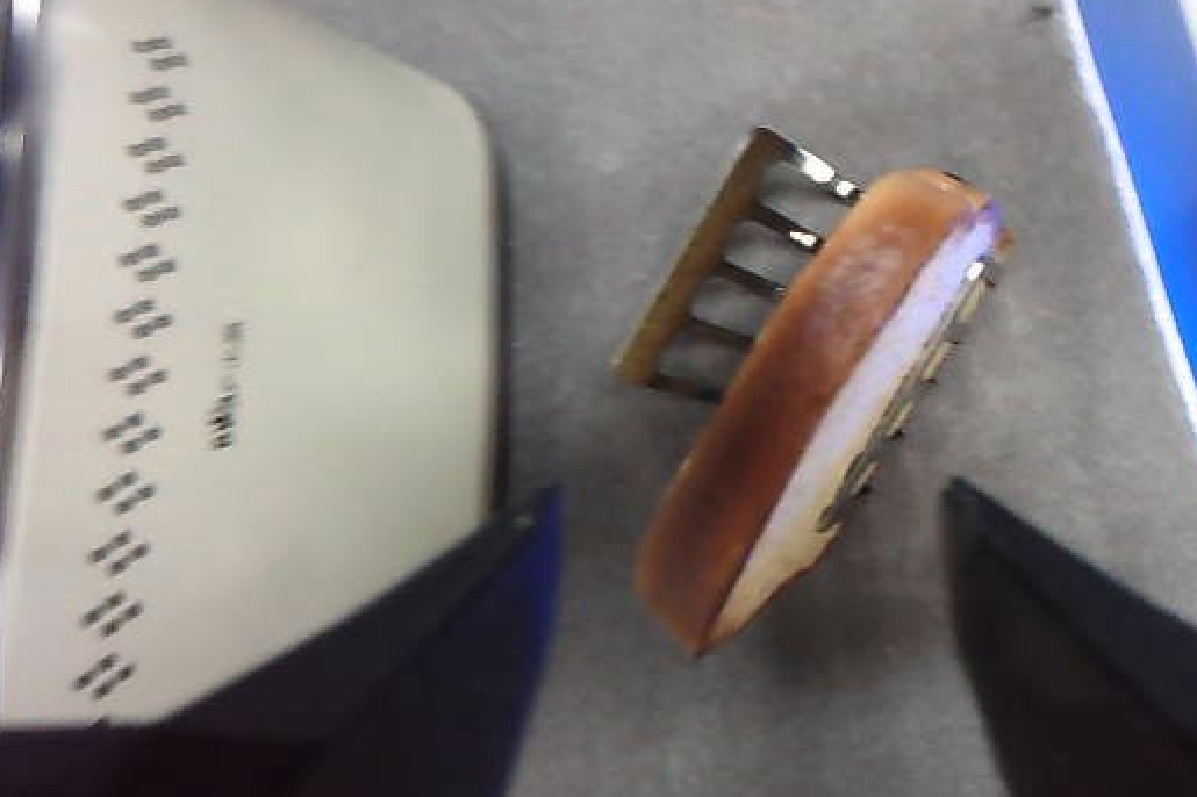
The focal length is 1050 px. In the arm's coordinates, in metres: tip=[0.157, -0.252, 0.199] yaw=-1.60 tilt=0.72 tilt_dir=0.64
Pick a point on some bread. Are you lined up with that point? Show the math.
Bread: at (865, 312)
Going straight down, the gripper lands at: (1099, 521)
Offset right in the image ≈ -0.009 m
Offset up in the image ≈ 0.039 m
Image right, in the arm's axes = (cos(yaw), sin(yaw)) = (cos(-1.60), sin(-1.60)) = (-0.029, -1.000)
Image up, in the arm's axes = (-sin(yaw), cos(yaw)) = (1.000, -0.029)
Move = offset right · image right + offset up · image up = -0.009 · (-0.029, -1.000) + 0.039 · (1.000, -0.029) = (0.039, 0.008) m
Goal = tip + move = (0.157, -0.252) + (0.039, 0.008) = (0.196, -0.244) m
Length of the move = √(0.039² + 0.008²) = 0.040 m
Lined up (within 0.02 m)? 0.040 ≥ 0.02, so no
